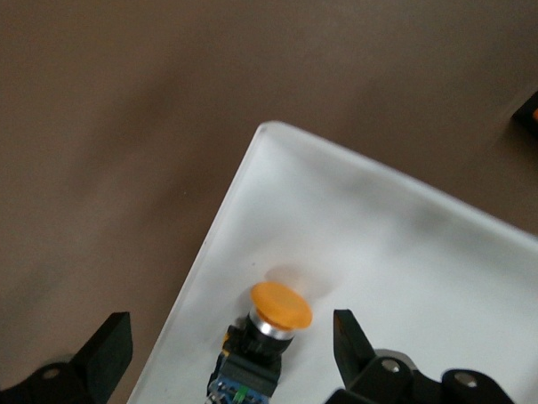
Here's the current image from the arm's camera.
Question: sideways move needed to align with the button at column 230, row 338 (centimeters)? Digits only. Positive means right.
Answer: -0.6

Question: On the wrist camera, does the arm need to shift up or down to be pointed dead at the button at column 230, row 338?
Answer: down

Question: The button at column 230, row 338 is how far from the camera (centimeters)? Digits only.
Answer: 24.2

